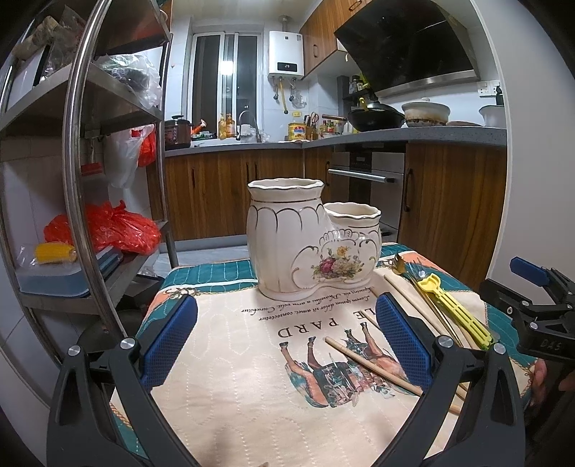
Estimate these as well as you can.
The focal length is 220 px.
Input: Say the depth of the white ceramic double-cup holder. (Unit: cm)
Output: 22.4 centimetres
Input: Measured from the camera, is the point at (461,194) farther than the point at (352,116)?
Output: No
Input: Tell me the distance from the viewpoint to the point at (441,192). (Unit: cm)
Output: 53.0 centimetres
